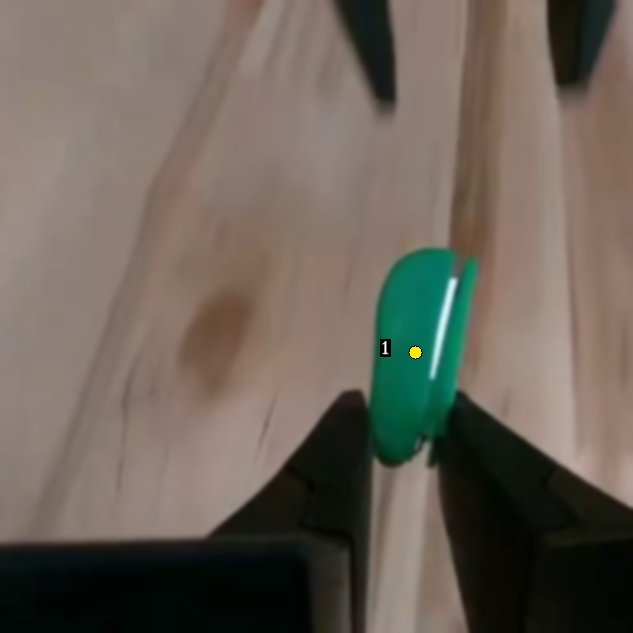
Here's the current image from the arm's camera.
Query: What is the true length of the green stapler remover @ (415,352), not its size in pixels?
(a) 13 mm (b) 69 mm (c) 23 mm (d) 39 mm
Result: (d)
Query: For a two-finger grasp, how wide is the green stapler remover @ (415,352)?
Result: 15 mm
